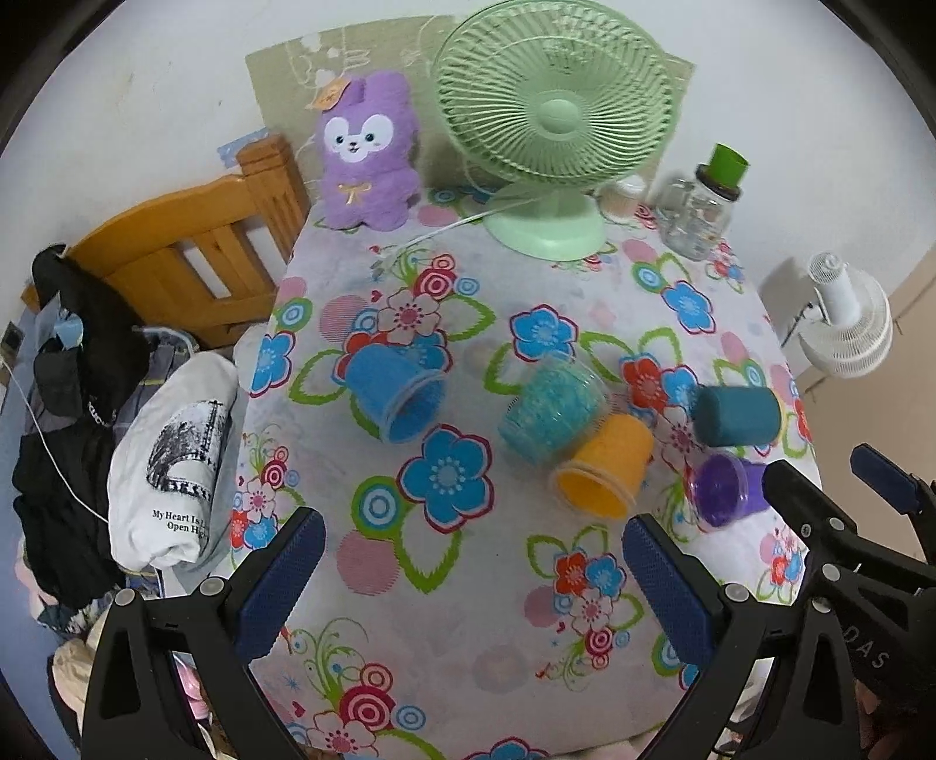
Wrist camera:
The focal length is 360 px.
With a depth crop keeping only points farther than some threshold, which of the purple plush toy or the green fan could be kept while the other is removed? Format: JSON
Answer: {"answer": "the purple plush toy"}
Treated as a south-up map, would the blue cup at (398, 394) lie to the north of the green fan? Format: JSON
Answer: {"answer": "yes"}
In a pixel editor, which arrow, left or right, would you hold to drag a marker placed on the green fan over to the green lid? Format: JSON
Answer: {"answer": "right"}
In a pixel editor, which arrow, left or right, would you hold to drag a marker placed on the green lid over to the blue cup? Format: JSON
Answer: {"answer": "left"}
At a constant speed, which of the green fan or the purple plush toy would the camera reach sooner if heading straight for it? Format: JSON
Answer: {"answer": "the green fan"}
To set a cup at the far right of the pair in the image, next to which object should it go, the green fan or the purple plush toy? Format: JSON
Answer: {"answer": "the green fan"}
